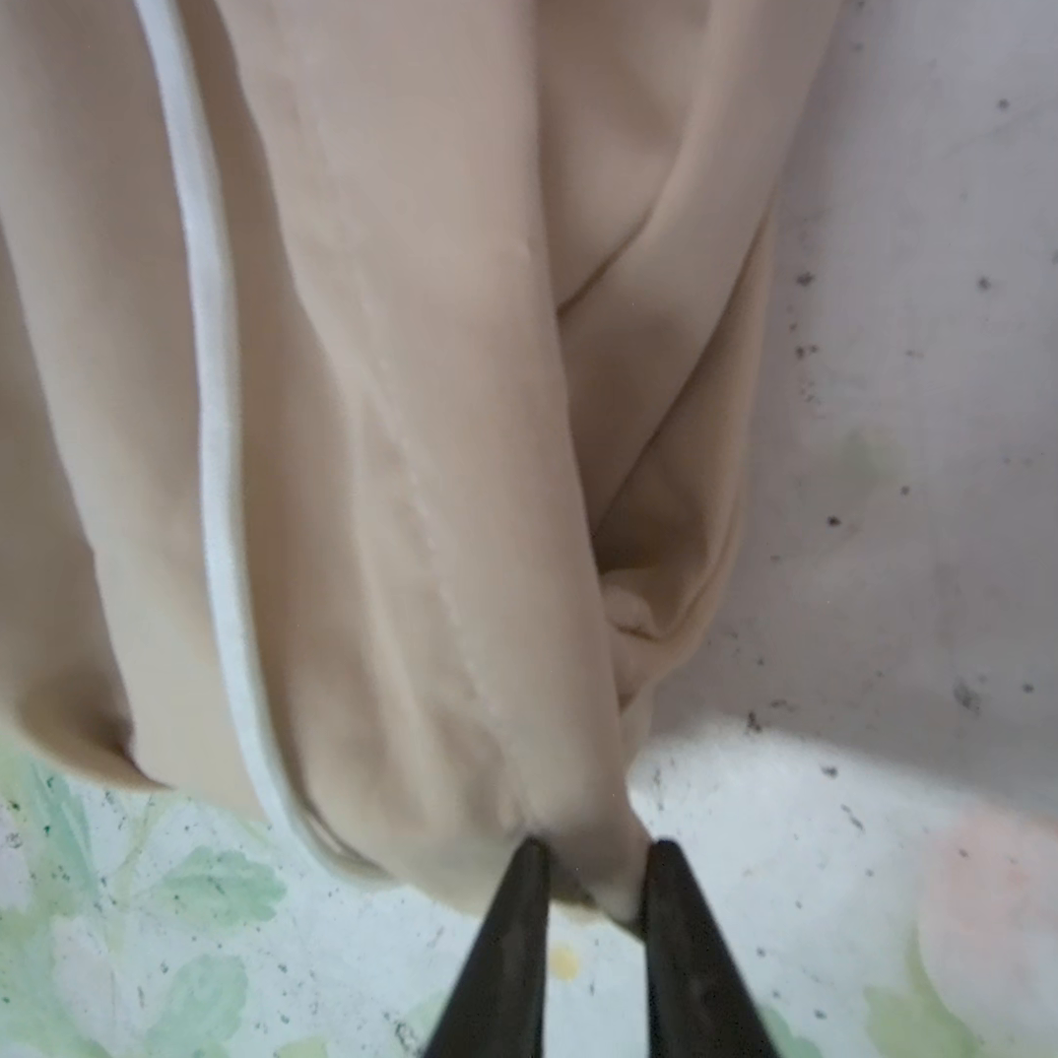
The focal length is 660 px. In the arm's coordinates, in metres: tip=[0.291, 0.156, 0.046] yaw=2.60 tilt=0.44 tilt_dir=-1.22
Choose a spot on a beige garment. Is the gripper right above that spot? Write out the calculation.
Beige garment: pixel (504, 70)
Where the gripper would land: (589, 876)
Error right in the picture ~ -0.012 m
Error up in the picture ~ 0.099 m
Picture right, in the arm's axes = (cos(yaw), sin(yaw)) = (cos(2.60), sin(2.60)) = (-0.857, 0.516)
Picture up, in the arm's axes = (-sin(yaw), cos(yaw)) = (-0.516, -0.857)
Move = error right * picture right + error up * picture up = -0.012 * (-0.857, 0.516) + 0.099 * (-0.516, -0.857) = (-0.041, -0.091) m
Target = tip + move = (0.291, 0.156) + (-0.041, -0.091) = (0.250, 0.065) m
Length of the move = sqrt((-0.041)**2 + (-0.091)**2) = 0.100 m
Lined up (within 0.02 m)? 0.100 >= 0.02, so no
